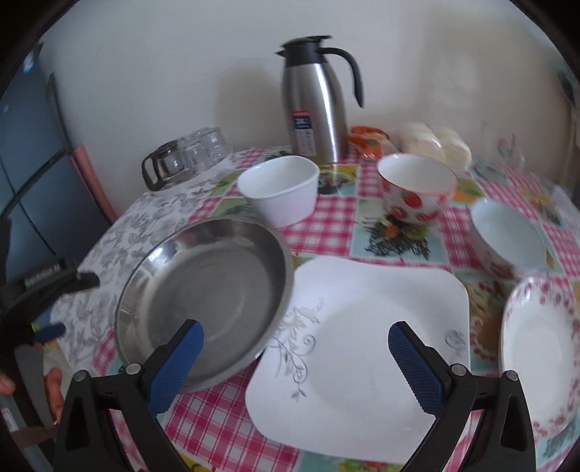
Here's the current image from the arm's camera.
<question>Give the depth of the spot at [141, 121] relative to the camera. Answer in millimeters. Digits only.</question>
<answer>620</answer>
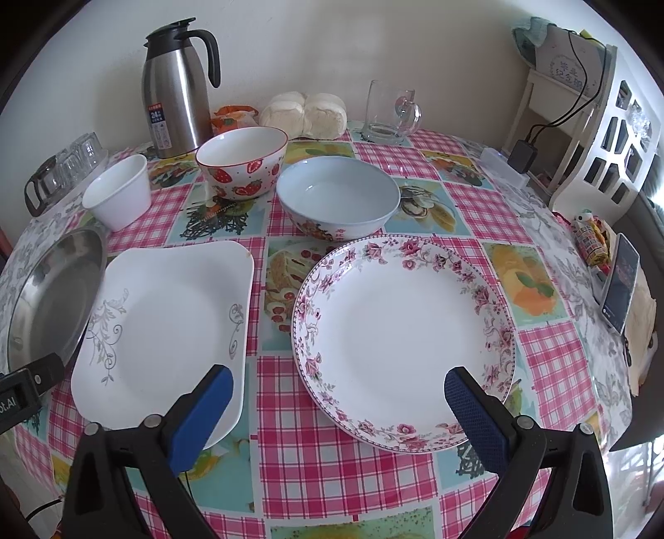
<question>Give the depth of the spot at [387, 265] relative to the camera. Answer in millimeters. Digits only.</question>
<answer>229</answer>
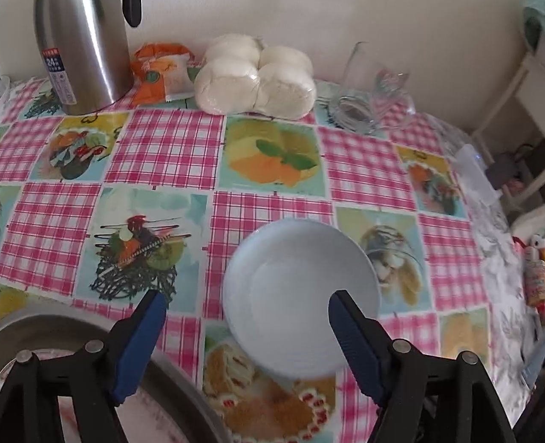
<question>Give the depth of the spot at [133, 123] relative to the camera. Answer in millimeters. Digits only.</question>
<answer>280</answer>
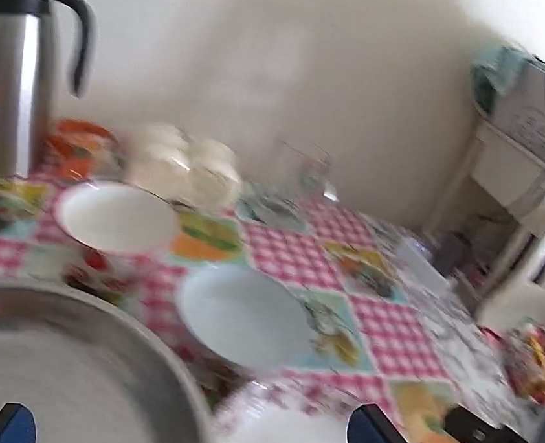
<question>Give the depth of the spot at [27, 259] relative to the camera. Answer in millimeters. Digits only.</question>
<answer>326</answer>
